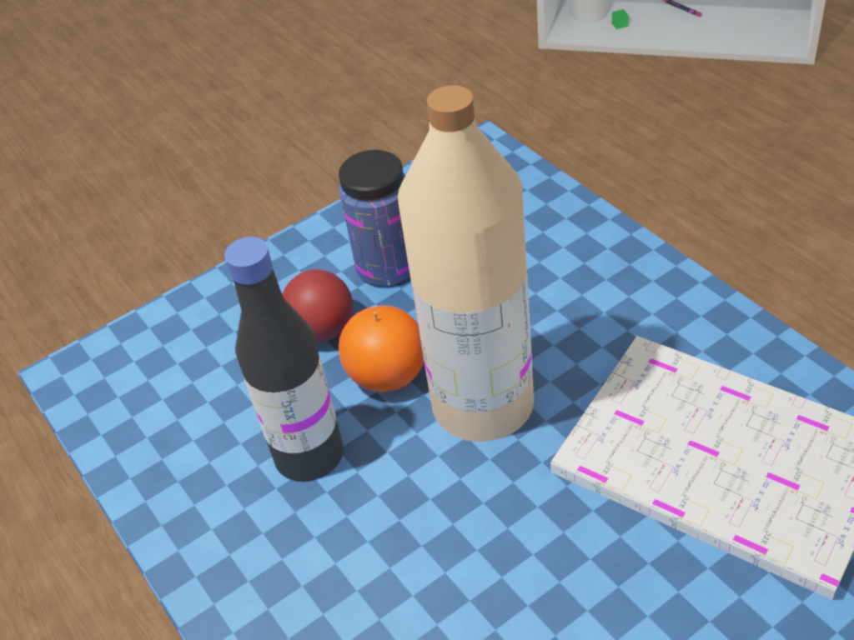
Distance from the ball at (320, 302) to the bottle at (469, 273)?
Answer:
22.8 centimeters
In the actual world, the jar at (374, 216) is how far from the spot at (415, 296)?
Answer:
17.8 centimeters
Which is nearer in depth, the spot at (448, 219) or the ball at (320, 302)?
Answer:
the spot at (448, 219)
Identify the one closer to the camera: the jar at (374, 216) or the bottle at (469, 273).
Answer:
the bottle
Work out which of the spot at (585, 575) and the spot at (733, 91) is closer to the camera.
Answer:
the spot at (585, 575)
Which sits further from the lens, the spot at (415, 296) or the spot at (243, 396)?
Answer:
the spot at (243, 396)
